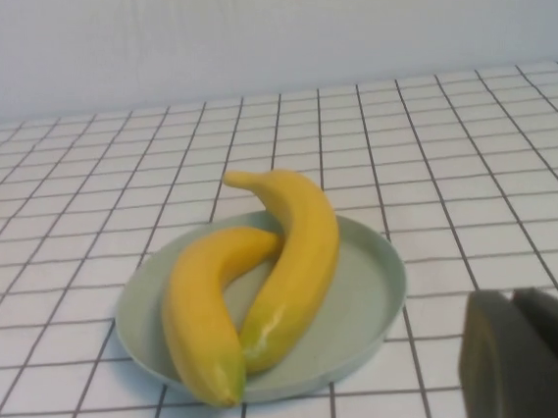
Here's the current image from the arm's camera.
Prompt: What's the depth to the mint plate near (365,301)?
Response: ~15.3 in

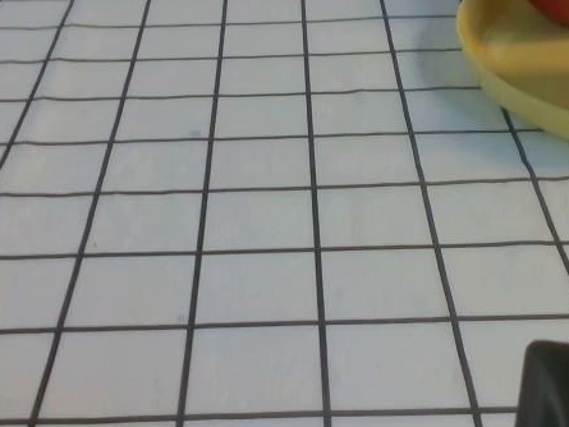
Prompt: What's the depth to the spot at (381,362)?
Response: ~10.7 in

